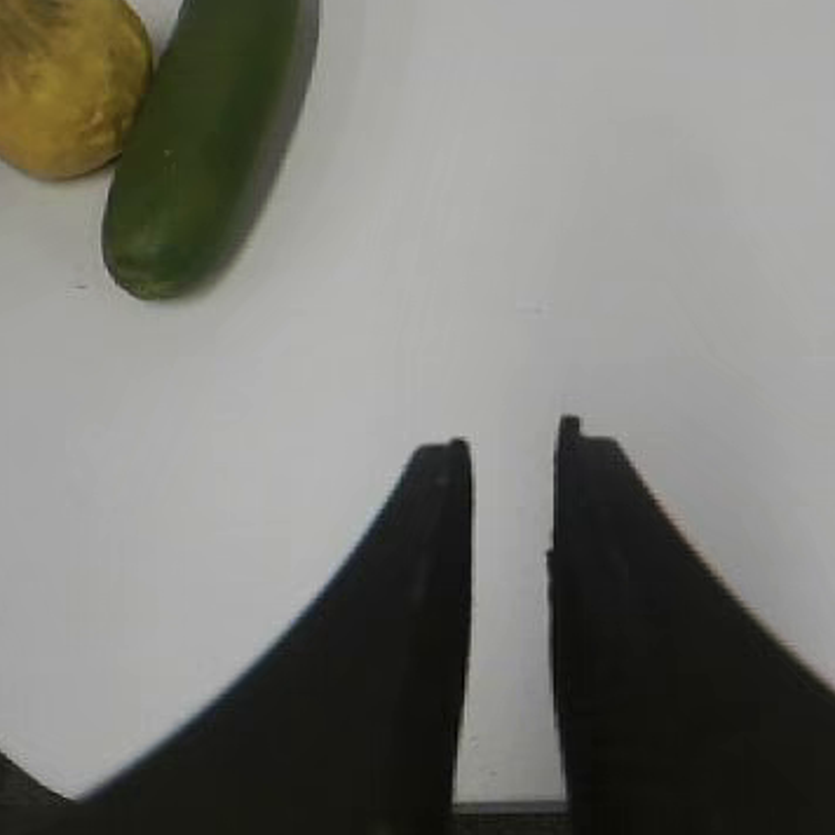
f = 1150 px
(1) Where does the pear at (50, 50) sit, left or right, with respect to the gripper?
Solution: left
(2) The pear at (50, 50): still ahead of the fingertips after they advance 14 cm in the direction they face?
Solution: yes
